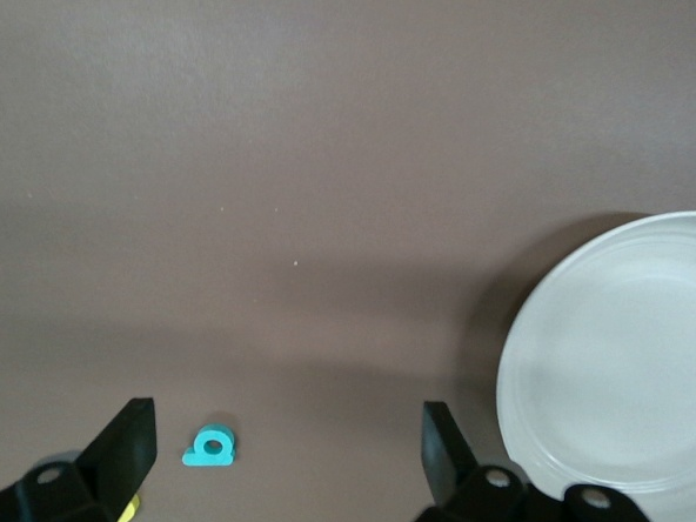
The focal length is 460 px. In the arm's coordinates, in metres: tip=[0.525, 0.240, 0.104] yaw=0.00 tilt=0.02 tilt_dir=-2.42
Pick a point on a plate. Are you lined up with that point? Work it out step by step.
Plate: pixel (597, 370)
Where the gripper would land: (306, 320)
Offset right in the picture ≈ 0.175 m
Offset up in the picture ≈ -0.032 m
Picture right, in the arm's axes = (cos(yaw), sin(yaw)) = (cos(0.00), sin(0.00)) = (1.000, 0.000)
Picture up, in the arm's axes = (-sin(yaw), cos(yaw)) = (0.000, 1.000)
Move = offset right · picture right + offset up · picture up = 0.175 · (1.000, 0.000) + (-0.032) · (0.000, 1.000) = (0.175, -0.032) m
Goal = tip + move = (0.525, 0.240) + (0.175, -0.032) = (0.700, 0.208) m
Length of the move = √(0.175² + (-0.032)²) = 0.178 m
Lined up (within 0.02 m)? 0.178 ≥ 0.02, so no
